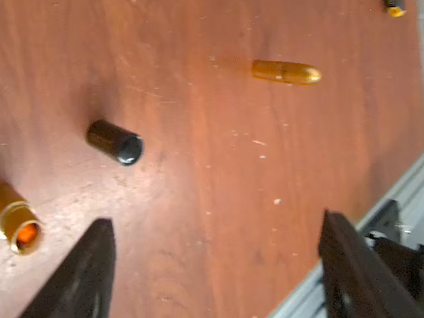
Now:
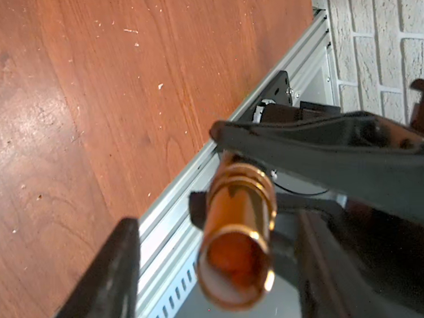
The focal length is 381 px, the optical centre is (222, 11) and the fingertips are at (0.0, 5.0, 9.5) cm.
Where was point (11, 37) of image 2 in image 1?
[169, 140]
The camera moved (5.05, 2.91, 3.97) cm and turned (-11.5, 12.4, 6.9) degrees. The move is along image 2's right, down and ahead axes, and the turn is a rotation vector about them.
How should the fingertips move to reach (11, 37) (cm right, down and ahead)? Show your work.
In image 1: (169, 140)
Lens distortion: small
With the camera's turn undone = (169, 140) rotated by (11.5, -12.4, -6.9) degrees = (97, 74)
Parallax in x = 97 - 11 = 86 px
Pixels from centre = 97 - 222 = -125 px
Depth = (focal length × move right - pixels from centre × move ahead) / parallax = (381 × 5.05 - (-125) × 3.97) / 86 = (1924.05 - (-496.25)) / 86 = 2420.3 / 86 = 28.1 cm
Right of the camera = (x - centre x) × depth / focal length = (11 - 222) × 28.1 / 381 = -15.6 cm
Down from the camera = (y - centre y) × depth / focal length = (37 - 11) × 28.1 / 381 = 1.9 cm
Offset = (right, down, depth) - fingertips = (-15.6, 1.9, 28.1) - (0.0, 5.0, 9.5) = (-15.6, -3.1, 18.6) cm
Is that point where the fingertips would close? no
